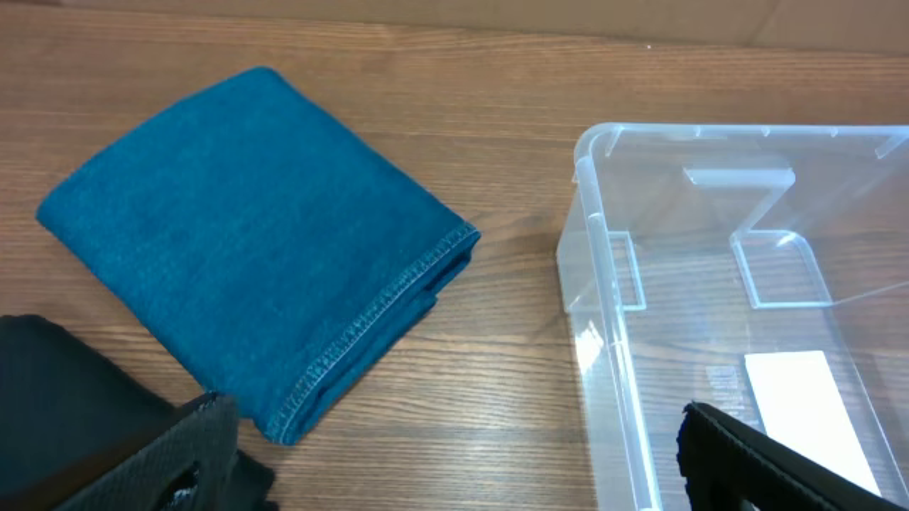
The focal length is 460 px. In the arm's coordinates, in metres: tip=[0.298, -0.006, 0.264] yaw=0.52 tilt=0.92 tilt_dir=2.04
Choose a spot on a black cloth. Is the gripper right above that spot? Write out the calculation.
Black cloth: at (58, 383)
Spot straight below the gripper: (431, 467)
Error right in the image: about -0.267 m
Error up in the image: about 0.050 m
Image right, in the arm's axes = (cos(yaw), sin(yaw)) = (cos(0.52), sin(0.52)) = (0.868, 0.497)
Image up, in the arm's axes = (-sin(yaw), cos(yaw)) = (-0.497, 0.868)
Move = error right * image right + error up * image up = -0.267 * (0.868, 0.497) + 0.050 * (-0.497, 0.868) = (-0.257, -0.089) m
New position = tip + move = (0.298, -0.006) + (-0.257, -0.089) = (0.041, -0.095) m
Distance to move = sqrt((-0.257)^2 + (-0.089)^2) = 0.272 m
Lined up (within 0.02 m)? 0.272 >= 0.02, so no
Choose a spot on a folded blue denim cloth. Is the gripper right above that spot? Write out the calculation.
Folded blue denim cloth: at (243, 226)
Spot straight below the gripper: (431, 467)
Error right in the image: about -0.153 m
Error up in the image: about 0.168 m
Image right, in the arm's axes = (cos(yaw), sin(yaw)) = (cos(0.52), sin(0.52)) = (0.868, 0.497)
Image up, in the arm's axes = (-sin(yaw), cos(yaw)) = (-0.497, 0.868)
Move = error right * image right + error up * image up = -0.153 * (0.868, 0.497) + 0.168 * (-0.497, 0.868) = (-0.216, 0.070) m
New position = tip + move = (0.298, -0.006) + (-0.216, 0.070) = (0.082, 0.064) m
Distance to move = sqrt((-0.216)^2 + 0.070^2) = 0.227 m
Lined up (within 0.02 m)? 0.227 >= 0.02, so no
